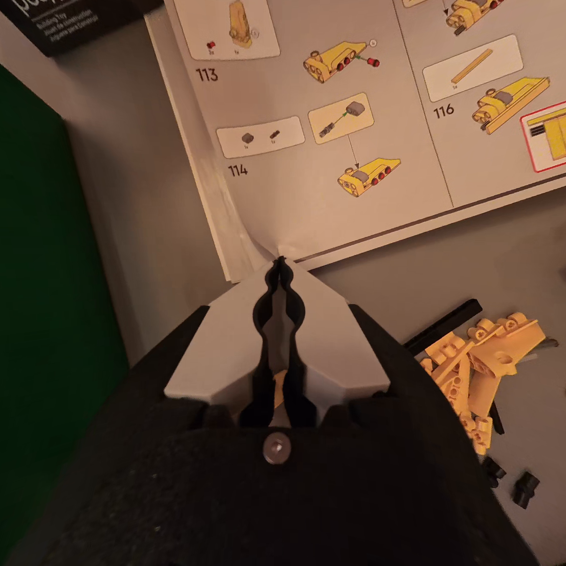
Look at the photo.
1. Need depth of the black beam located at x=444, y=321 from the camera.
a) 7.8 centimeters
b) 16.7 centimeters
b) 16.7 centimeters
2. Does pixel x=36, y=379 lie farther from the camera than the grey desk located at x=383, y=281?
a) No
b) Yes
a) No
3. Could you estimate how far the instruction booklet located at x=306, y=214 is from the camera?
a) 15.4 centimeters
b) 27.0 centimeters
a) 15.4 centimeters
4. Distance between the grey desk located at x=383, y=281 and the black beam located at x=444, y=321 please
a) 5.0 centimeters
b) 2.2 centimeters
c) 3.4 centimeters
a) 5.0 centimeters
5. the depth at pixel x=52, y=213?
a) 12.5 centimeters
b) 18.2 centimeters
a) 12.5 centimeters
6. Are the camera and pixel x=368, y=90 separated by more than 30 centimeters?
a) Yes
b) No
b) No
